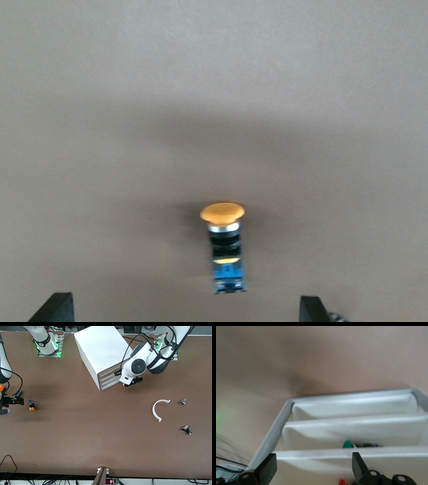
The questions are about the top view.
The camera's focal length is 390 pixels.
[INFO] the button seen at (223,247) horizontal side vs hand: right
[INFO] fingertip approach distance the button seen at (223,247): 184 mm
